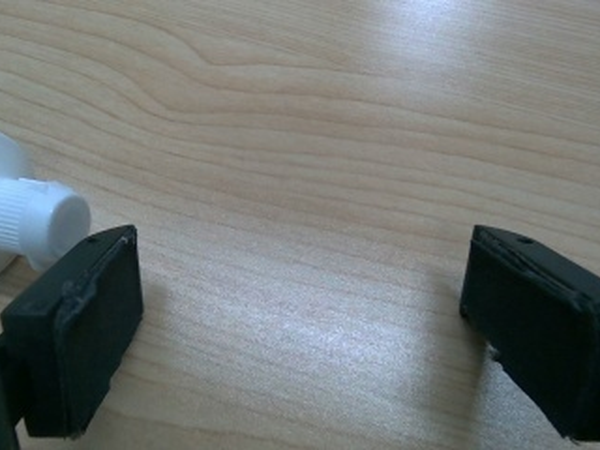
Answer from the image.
* **the spot at (287, 415) camera depth:** 9.2 centimeters
* **the spot at (385, 154) camera depth:** 12.9 centimeters
* **the spot at (563, 81) camera depth:** 14.9 centimeters
* **the white cap at (32, 218) camera depth:** 7.8 centimeters
